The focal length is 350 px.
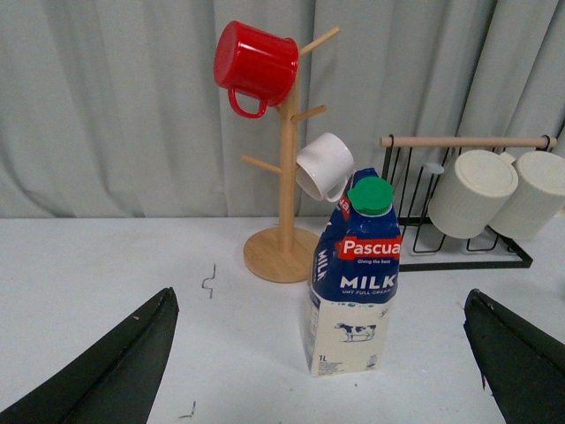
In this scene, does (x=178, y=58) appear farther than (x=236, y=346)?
Yes

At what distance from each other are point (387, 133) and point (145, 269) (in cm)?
41.6

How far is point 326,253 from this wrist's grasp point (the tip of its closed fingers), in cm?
20.1

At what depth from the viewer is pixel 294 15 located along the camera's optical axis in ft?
1.41

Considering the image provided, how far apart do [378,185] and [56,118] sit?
0.46 metres

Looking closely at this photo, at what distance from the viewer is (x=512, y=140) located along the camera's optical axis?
49.3 centimetres

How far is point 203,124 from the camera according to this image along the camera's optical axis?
51.1 centimetres

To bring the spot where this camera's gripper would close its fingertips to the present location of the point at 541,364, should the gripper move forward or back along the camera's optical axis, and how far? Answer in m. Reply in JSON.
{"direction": "back", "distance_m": 0.028}

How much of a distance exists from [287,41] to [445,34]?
0.754ft

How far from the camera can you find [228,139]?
516mm

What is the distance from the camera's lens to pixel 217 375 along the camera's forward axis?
0.36m

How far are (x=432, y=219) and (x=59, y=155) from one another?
556 mm

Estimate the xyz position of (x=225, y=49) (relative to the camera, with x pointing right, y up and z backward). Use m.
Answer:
(-0.058, 0.171, -0.358)

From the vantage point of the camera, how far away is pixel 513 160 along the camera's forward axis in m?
0.45

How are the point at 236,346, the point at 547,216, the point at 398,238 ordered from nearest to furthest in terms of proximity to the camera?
the point at 398,238 < the point at 236,346 < the point at 547,216

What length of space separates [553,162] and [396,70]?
0.24m

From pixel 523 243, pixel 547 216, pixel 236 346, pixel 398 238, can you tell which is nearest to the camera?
pixel 398 238

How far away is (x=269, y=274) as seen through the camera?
1.592 feet

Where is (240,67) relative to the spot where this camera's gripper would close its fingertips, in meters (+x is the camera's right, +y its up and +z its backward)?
(-0.050, 0.167, -0.241)

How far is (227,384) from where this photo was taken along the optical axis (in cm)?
35.6

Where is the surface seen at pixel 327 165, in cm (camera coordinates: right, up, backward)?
(5.9, 6.7, -45.8)

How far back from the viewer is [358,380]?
0.36 meters

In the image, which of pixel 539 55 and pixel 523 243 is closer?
pixel 539 55

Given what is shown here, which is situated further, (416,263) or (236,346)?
(416,263)

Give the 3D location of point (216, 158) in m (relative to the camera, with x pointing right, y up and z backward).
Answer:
(-0.102, 0.091, -0.546)

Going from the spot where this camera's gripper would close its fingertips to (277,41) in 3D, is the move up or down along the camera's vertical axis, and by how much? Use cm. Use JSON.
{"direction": "up", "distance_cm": 20.0}

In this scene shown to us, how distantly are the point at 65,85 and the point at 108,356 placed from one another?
512 millimetres
